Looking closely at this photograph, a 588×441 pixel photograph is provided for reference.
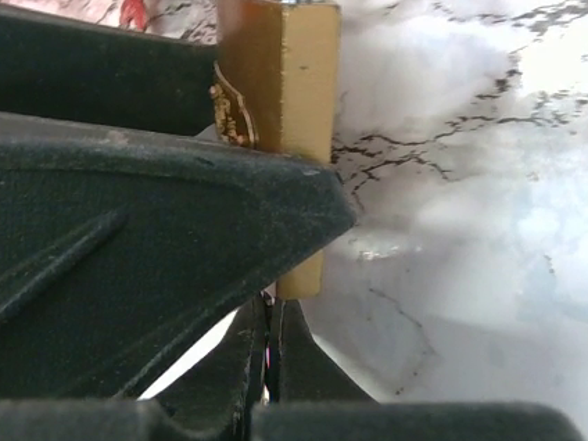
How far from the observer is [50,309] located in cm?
7.9

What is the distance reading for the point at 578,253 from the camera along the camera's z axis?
0.352 feet

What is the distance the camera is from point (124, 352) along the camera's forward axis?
0.281 feet

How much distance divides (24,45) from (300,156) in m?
0.08

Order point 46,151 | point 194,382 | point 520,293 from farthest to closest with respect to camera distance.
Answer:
point 520,293 > point 194,382 > point 46,151

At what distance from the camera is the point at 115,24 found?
188 mm

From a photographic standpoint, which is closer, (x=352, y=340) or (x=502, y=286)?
(x=502, y=286)

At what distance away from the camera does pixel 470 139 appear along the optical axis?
0.386 ft

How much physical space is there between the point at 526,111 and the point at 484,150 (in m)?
0.01

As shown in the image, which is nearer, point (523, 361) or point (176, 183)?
point (176, 183)

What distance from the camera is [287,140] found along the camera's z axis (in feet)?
0.28

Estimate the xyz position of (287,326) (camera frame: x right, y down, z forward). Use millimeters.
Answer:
(-1, 23, 118)

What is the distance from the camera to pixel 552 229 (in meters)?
0.11

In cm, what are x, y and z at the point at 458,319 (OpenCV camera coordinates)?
(3.8, 2.3, 12.5)

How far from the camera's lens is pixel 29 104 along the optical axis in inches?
5.12

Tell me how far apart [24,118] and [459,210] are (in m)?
0.09

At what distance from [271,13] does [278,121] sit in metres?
0.02

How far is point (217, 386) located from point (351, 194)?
6.8cm

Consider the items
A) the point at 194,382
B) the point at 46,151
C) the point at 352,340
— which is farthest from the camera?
the point at 352,340

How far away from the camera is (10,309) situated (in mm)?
74

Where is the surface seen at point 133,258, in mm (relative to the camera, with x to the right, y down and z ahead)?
(-23, 6, 80)

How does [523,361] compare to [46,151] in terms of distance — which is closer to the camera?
[46,151]
